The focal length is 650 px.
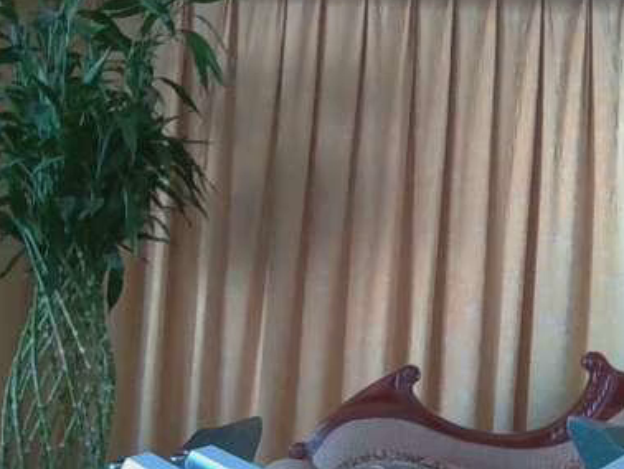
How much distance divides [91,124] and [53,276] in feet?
1.47

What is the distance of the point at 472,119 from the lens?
2528mm

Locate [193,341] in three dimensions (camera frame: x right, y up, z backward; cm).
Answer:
(-45.9, -42.1, -259.3)

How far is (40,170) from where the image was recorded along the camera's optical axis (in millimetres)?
1910

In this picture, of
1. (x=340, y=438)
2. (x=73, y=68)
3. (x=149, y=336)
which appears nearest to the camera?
(x=340, y=438)

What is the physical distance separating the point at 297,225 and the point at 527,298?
3.082 feet

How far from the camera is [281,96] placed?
2.66 meters

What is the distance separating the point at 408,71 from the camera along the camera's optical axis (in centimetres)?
259.6

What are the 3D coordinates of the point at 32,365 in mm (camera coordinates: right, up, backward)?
(-790, -376, -1913)

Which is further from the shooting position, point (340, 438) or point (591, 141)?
point (591, 141)

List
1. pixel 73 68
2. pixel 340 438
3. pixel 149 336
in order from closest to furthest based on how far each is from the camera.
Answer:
pixel 340 438, pixel 73 68, pixel 149 336

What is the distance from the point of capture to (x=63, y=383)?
6.374 ft

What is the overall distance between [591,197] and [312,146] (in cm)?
110.8

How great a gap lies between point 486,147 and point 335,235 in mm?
679

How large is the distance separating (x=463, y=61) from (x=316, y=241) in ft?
3.01

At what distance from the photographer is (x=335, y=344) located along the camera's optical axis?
2.54m

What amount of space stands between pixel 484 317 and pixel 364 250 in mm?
536

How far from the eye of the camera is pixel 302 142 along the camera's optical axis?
2.63 m

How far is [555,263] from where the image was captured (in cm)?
239.6

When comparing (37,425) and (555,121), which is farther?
(555,121)

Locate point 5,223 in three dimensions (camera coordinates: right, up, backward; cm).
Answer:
(-90.0, 2.7, -203.2)

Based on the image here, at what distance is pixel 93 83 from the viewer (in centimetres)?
189.9

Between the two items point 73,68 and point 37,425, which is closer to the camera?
point 37,425
